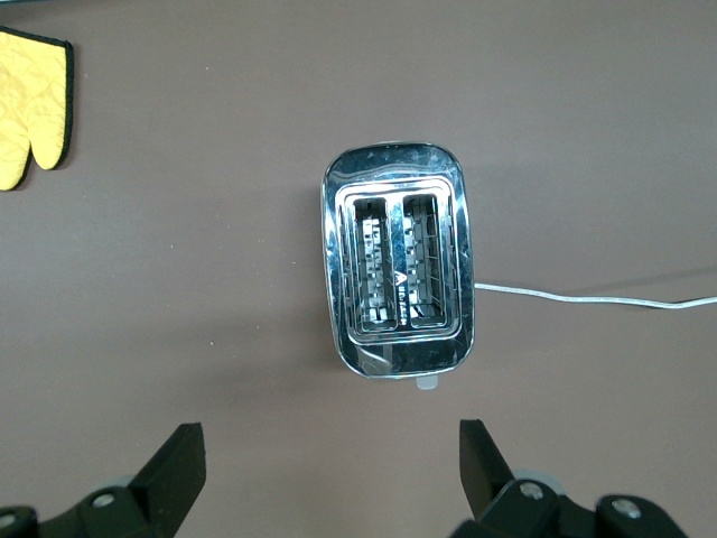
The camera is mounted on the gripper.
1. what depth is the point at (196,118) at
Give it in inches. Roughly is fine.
Depth: 25 inches.
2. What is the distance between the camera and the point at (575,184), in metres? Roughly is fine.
That's 0.63 metres.
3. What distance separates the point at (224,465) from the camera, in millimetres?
655 millimetres, roughly.
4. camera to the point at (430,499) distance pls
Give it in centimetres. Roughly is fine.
66 centimetres or so.
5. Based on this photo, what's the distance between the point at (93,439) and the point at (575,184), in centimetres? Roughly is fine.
Roughly 81 centimetres.
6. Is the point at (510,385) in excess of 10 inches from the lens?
Yes
